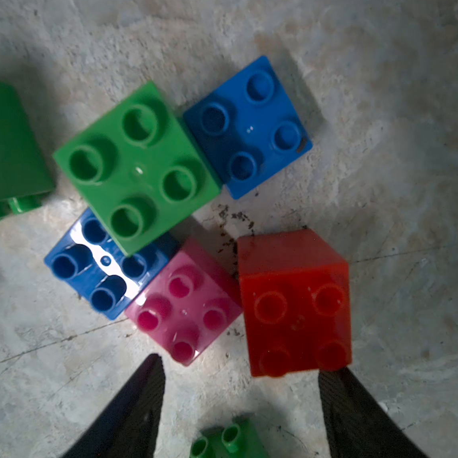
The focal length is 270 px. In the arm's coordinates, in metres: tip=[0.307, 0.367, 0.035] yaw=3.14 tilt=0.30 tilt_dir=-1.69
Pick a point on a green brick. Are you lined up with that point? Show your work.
Green brick: at (134, 164)
Where the gripper would land: (235, 326)
Error right in the picture ≈ -0.027 m
Error up in the picture ≈ 0.066 m
Picture right, in the arm's axes = (cos(yaw), sin(yaw)) = (cos(3.14), sin(3.14)) = (-1.000, 0.002)
Picture up, in the arm's axes = (-sin(yaw), cos(yaw)) = (-0.002, -1.000)
Move = error right × picture right + error up × picture up = -0.027 × (-1.000, 0.002) + 0.066 × (-0.002, -1.000) = (0.027, -0.066) m
Goal = tip + move = (0.307, 0.367) + (0.027, -0.066) = (0.334, 0.301) m
Length of the move = √(0.027² + (-0.066)²) = 0.071 m
Lined up (within 0.02 m)? 0.071 ≥ 0.02, so no
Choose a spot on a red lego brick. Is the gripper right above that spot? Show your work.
Red lego brick: at (293, 272)
Where the gripper would land: (235, 326)
Error right in the picture ≈ 0.014 m
Error up in the picture ≈ 0.039 m
Picture right, in the arm's axes = (cos(yaw), sin(yaw)) = (cos(3.14), sin(3.14)) = (-1.000, 0.002)
Picture up, in the arm's axes = (-sin(yaw), cos(yaw)) = (-0.002, -1.000)
Move = error right × picture right + error up × picture up = 0.014 × (-1.000, 0.002) + 0.039 × (-0.002, -1.000) = (-0.014, -0.039) m
Goal = tip + move = (0.307, 0.367) + (-0.014, -0.039) = (0.293, 0.328) m
Length of the move = √((-0.014)² + (-0.039)²) = 0.041 m
Lined up (within 0.02 m)? 0.041 ≥ 0.02, so no
